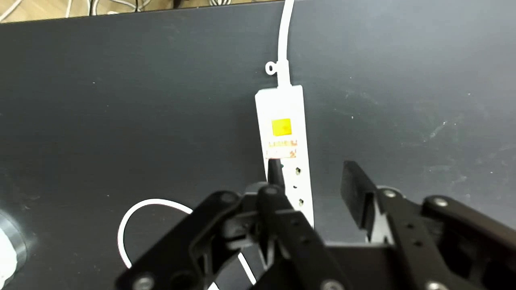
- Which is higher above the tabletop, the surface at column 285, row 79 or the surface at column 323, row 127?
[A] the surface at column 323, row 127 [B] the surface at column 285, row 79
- [B]
